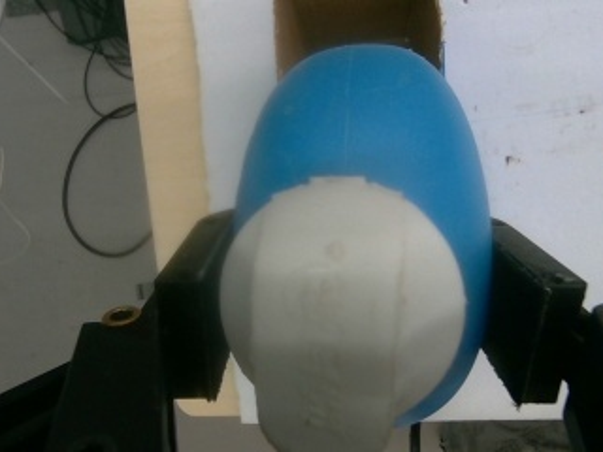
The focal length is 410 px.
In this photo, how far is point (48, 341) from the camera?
1.334 metres

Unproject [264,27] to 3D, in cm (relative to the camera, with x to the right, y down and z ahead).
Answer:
(-3.8, -20.8, 42.6)

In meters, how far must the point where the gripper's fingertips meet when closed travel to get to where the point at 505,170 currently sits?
0.332

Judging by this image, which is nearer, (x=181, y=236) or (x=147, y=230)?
(x=181, y=236)

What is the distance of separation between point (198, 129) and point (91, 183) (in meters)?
0.952

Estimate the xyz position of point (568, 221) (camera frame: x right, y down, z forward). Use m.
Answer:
(0.250, -0.005, 0.377)

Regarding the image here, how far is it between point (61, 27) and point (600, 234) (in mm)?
1437

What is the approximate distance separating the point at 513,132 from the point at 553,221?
0.299ft

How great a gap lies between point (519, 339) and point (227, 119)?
0.408 meters

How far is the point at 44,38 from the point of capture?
4.076ft

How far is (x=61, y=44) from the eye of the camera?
4.047ft

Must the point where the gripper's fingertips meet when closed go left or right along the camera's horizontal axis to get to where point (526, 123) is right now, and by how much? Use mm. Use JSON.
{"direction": "right", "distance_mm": 199}

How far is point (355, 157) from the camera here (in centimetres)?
7.0

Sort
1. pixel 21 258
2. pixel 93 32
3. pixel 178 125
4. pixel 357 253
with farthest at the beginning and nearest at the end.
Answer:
pixel 21 258
pixel 93 32
pixel 178 125
pixel 357 253

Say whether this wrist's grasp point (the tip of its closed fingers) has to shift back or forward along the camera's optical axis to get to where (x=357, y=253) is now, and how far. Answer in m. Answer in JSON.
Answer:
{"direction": "back", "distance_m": 0.055}

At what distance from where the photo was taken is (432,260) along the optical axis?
2.52 inches

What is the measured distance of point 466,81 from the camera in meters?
0.385

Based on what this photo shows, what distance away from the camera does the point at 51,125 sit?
4.139 feet

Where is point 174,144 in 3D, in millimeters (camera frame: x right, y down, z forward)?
(-144, -93, 465)

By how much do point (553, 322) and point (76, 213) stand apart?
140.9 cm

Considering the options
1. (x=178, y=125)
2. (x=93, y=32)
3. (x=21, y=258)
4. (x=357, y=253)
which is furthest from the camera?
(x=21, y=258)

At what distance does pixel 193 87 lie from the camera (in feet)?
1.491

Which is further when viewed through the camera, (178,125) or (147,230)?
(147,230)

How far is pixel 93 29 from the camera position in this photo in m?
1.199

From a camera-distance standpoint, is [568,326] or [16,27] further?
[16,27]

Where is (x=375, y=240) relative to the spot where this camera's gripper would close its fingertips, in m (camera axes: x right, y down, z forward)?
(-0.001, -0.006, -0.054)

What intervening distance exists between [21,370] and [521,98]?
162.0 cm
